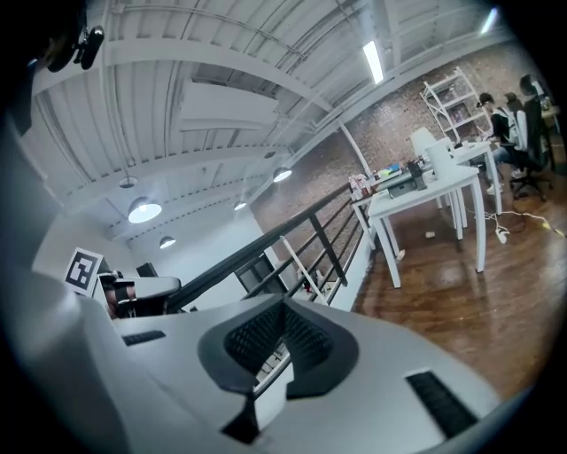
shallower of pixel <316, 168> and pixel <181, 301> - pixel <181, 301>
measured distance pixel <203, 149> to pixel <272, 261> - 19 ft
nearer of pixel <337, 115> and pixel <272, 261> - pixel <337, 115>
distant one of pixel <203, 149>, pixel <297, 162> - pixel <297, 162>
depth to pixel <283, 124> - 8 ft
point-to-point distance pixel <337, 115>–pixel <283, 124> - 5 ft
